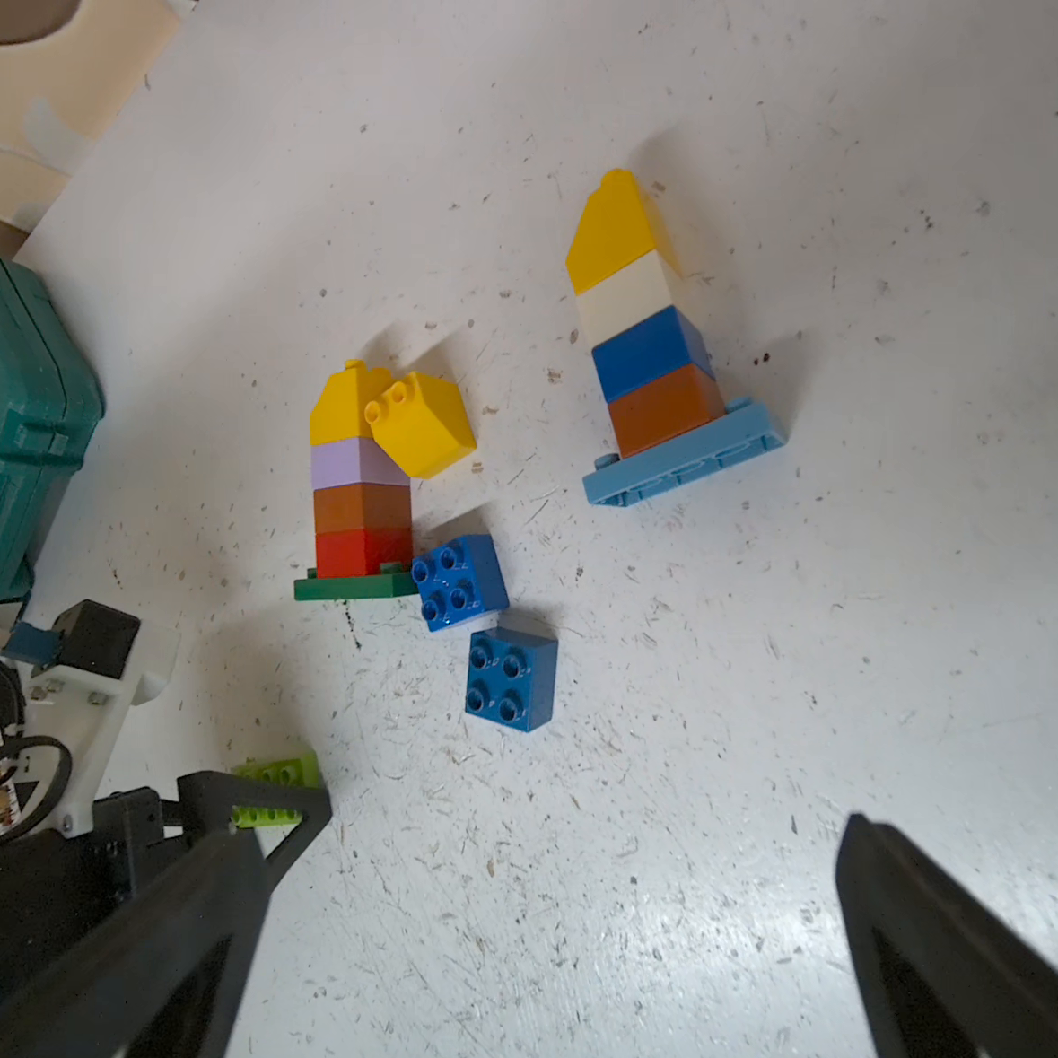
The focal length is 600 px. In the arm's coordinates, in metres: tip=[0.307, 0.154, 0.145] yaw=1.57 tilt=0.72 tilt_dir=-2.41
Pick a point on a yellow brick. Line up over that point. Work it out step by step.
Yellow brick: pixel (421, 428)
Where the gripper would land: (740, 697)
Offset right in the image ≈ -0.128 m
Offset up in the image ≈ 0.097 m
Image right, in the arm's axes = (cos(yaw), sin(yaw)) = (cos(1.57), sin(1.57)) = (0.001, 1.000)
Image up, in the arm's axes = (-sin(yaw), cos(yaw)) = (-1.000, 0.001)
Move = offset right × image right + offset up × image up = -0.128 × (0.001, 1.000) + 0.097 × (-1.000, 0.001) = (-0.097, -0.128) m
Target = tip + move = (0.307, 0.154) + (-0.097, -0.128) = (0.210, 0.026) m
Distance to move = √((-0.097)² + (-0.128)²) = 0.161 m
Lined up before moving (within 0.02 m)? 0.161 ≥ 0.02, so no
